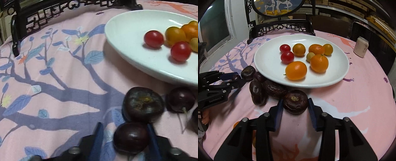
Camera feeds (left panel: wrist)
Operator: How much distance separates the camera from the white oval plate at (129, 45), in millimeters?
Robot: 207
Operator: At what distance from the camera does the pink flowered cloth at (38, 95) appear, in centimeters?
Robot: 17.3
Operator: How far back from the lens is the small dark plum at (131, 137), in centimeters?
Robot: 9.3
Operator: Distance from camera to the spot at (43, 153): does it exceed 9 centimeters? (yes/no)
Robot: Yes
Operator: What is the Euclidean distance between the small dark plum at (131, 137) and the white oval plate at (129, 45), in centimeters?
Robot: 15.4
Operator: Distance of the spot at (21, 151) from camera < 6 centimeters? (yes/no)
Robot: No
